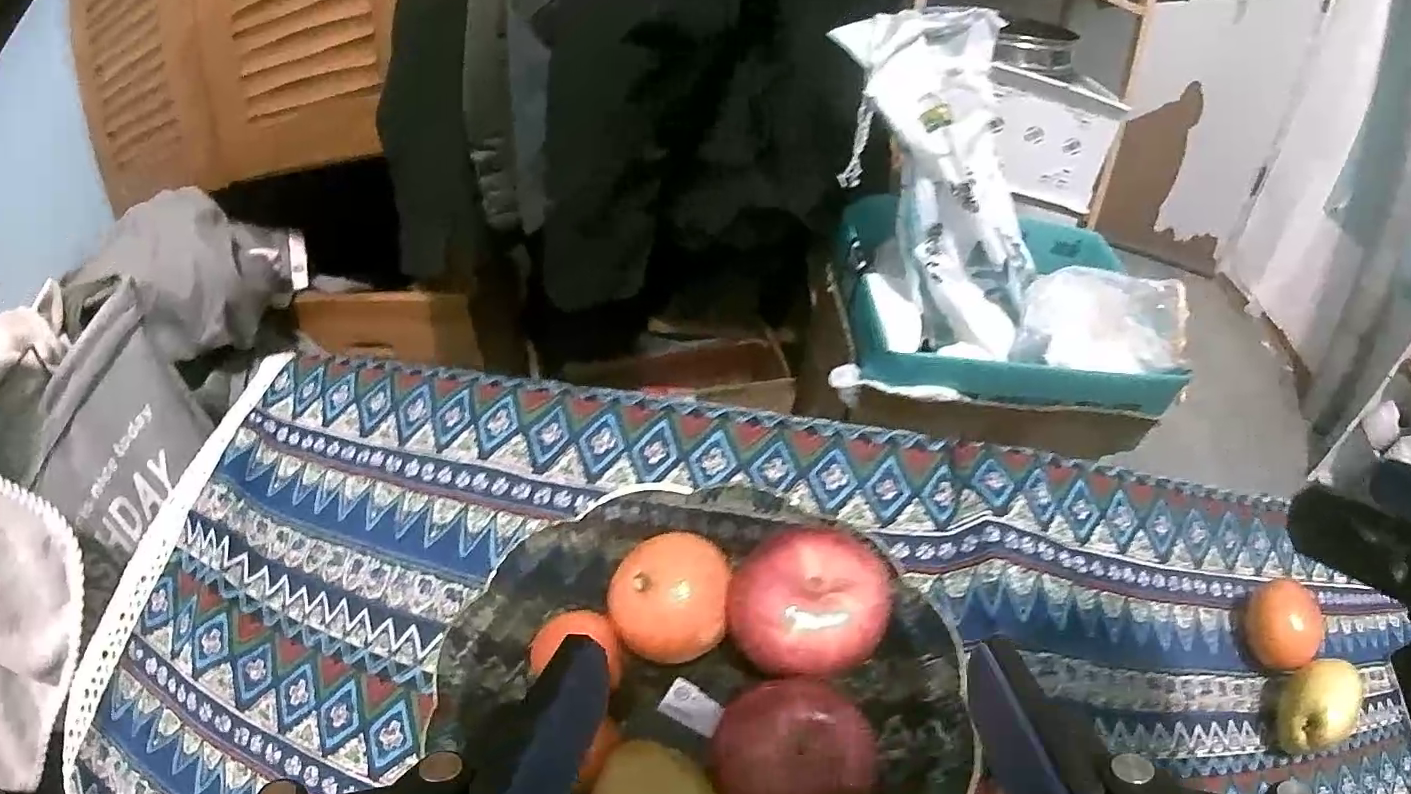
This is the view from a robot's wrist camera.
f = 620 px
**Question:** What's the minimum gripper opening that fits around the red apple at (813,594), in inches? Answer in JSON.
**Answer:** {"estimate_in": 2.8}

